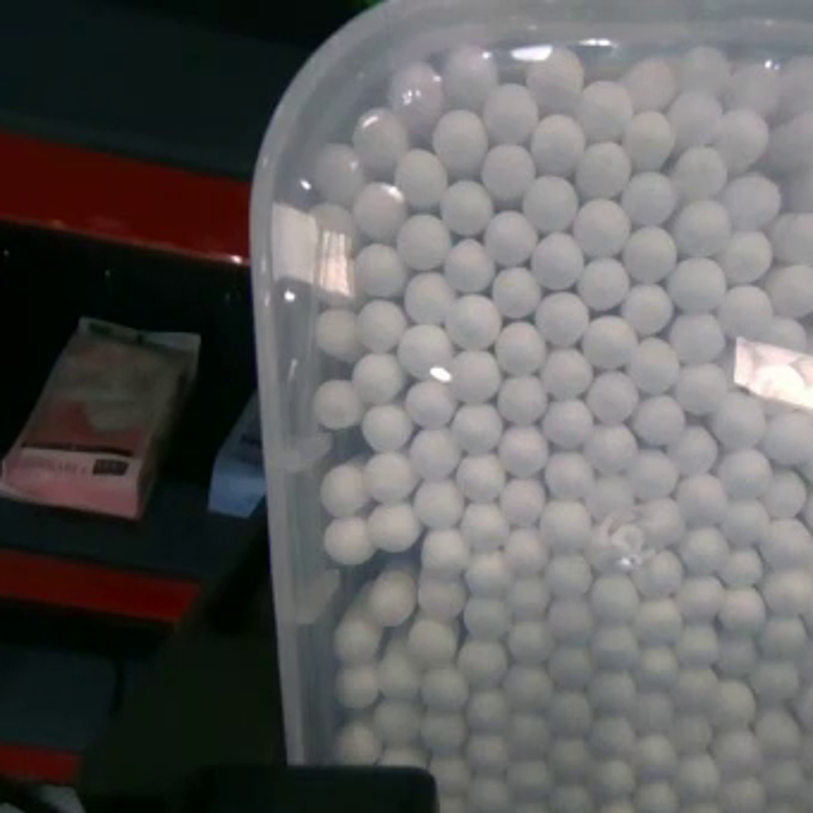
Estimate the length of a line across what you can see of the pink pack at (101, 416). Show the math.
True size ≈ 12.3 cm
Edge pixels: (44, 394), (167, 441)
Apparent size = sqrt((167 - 44)^2 + (441 - 394)^2) = 132 px
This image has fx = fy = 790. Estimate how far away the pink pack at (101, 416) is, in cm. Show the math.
Depth = focal length * true size / apparent size = 790 * 12.3 / 132 = 73.6 cm
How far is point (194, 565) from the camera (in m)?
0.668
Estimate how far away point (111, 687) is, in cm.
93.2
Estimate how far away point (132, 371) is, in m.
0.751
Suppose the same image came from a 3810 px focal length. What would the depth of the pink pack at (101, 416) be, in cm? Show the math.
Depth = focal length * true size / apparent size = 3810 * 12.3 / 132 = 355.0 cm
